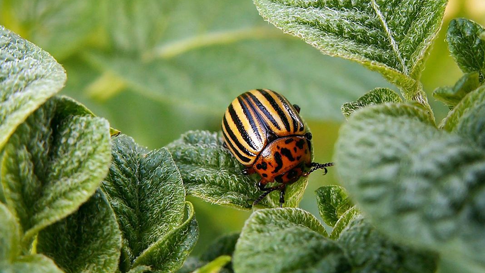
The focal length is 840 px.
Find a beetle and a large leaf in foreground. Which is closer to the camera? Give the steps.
Beetle: at (269, 139), depth ~ 9.4 cm
Large leaf in foreground: at (149, 209), depth ~ 6.7 cm
Comparison: 6.7 < 9.4
Answer: large leaf in foreground
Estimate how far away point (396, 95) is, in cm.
6.7
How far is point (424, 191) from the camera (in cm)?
5.2
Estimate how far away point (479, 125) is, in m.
0.056
